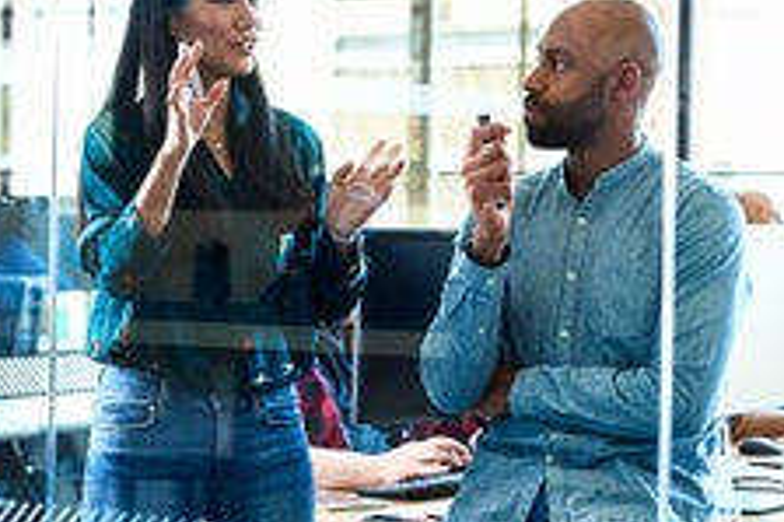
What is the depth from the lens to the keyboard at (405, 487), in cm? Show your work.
Opposite edges: (360, 494), (463, 477)
True size across the view: about 15.9 cm
Size in pixels = sqrt((463 - 360)^2 + (494 - 477)^2) = 104 px
Focal length: about 2220 px
Depth = focal length * true size / size in pixels = 2220 * 15.9 / 104 = 339.4 cm
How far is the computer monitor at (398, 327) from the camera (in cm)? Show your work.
Opposite edges: (410, 228), (392, 426)
True size across the view: about 30.2 cm
Size in pixels = sqrt((410 - 392)^2 + (426 - 228)^2) = 199 px
Depth = focal length * true size / size in pixels = 2220 * 30.2 / 199 = 336.9 cm
